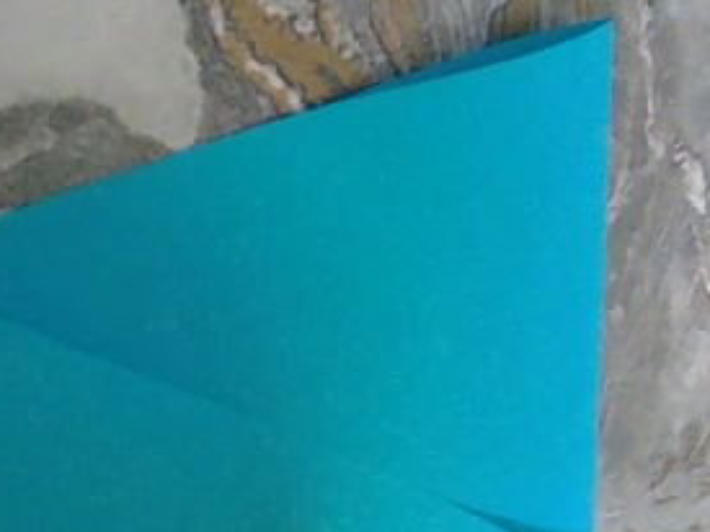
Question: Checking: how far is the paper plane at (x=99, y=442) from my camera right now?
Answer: ~6.8 centimetres

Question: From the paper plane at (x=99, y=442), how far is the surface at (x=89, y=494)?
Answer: ~0.4 centimetres

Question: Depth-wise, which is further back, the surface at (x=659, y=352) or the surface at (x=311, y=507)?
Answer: the surface at (x=659, y=352)

